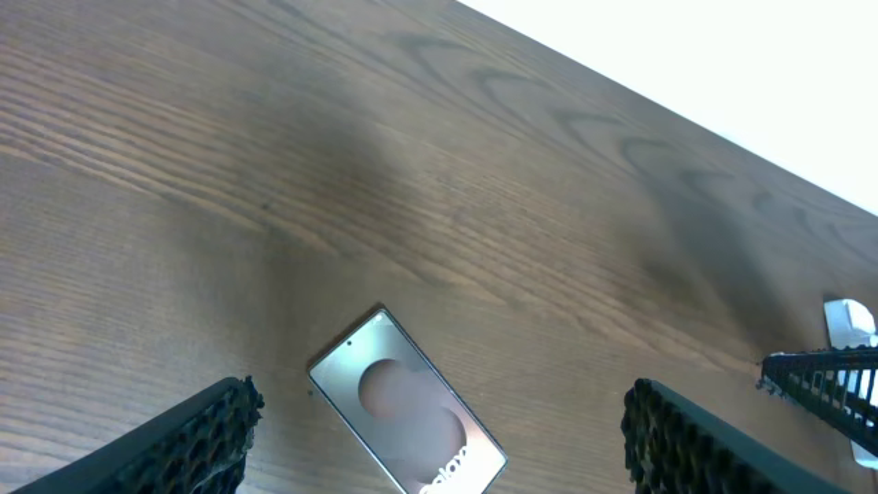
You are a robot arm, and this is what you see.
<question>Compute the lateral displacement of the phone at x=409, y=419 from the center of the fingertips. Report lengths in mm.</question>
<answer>Looks like 26 millimeters left.</answer>
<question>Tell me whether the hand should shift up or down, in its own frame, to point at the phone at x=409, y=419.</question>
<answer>Go down.</answer>
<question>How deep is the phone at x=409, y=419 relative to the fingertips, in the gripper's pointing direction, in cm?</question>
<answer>Looks like 18.3 centimeters.</answer>
